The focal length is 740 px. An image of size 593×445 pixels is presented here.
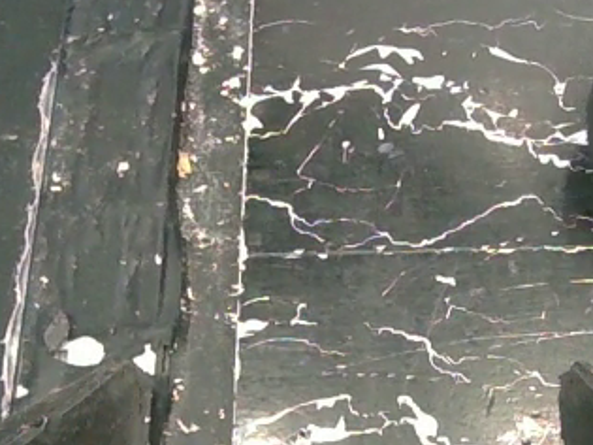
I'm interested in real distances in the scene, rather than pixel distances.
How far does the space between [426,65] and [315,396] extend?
0.167 meters

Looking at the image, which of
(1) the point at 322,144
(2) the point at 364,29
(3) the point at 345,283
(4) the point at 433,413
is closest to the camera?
(4) the point at 433,413

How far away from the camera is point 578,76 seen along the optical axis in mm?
344

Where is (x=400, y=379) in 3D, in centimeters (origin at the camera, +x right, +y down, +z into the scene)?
(4.3, 6.5, 30.0)

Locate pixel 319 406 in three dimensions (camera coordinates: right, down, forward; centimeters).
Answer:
(0.9, 7.6, 30.1)

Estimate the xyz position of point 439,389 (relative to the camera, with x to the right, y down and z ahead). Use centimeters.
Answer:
(5.9, 6.8, 29.6)

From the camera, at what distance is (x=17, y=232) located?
355mm

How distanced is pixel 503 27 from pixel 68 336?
250 millimetres

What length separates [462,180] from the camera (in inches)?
13.05

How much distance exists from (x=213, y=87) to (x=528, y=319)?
193mm

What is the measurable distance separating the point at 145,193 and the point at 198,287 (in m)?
0.054

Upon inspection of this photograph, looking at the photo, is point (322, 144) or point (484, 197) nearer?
point (484, 197)

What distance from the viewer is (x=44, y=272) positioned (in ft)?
1.135

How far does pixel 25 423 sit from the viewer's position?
0.109m

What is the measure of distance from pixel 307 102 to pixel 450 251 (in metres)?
0.102

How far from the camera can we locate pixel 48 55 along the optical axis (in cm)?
39.3

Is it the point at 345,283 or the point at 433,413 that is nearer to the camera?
the point at 433,413

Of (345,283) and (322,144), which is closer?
(345,283)

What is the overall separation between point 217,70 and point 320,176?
8.7 cm

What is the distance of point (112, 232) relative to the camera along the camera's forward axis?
13.82 inches

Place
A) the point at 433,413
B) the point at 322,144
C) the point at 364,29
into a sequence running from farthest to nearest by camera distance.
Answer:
the point at 364,29 > the point at 322,144 > the point at 433,413

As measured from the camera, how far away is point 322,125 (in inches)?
13.94

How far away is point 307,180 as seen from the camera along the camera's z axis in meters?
0.343
